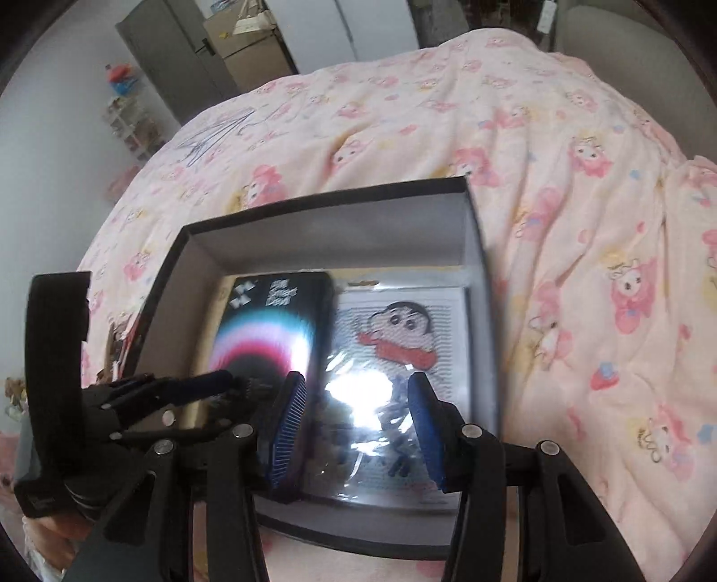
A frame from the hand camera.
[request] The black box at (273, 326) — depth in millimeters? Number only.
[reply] 212
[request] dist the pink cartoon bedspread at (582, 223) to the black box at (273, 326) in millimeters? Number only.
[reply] 331
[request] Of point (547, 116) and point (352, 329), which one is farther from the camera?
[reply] point (547, 116)
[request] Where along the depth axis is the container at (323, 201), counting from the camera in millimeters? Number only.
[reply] 215
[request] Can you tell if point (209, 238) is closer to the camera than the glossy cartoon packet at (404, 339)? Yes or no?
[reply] No
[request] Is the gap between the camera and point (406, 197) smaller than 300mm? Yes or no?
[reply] Yes
